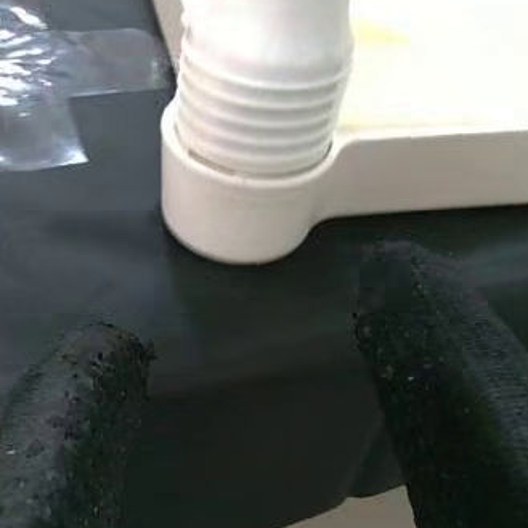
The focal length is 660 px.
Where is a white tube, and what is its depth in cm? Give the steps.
Position in the image: (267, 37)
Edge pixels: (189, 21), (351, 44)
Size in pixels = √((351 − 189)² + (44 − 21)²) = 164 px
Physical size ≈ 4.1 cm
Depth = focal length × physical size / size in pixels = 660 × 4.1 / 164 = 16.5 cm
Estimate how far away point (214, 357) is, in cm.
18.5
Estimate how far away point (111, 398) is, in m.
0.08
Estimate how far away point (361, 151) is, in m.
0.19
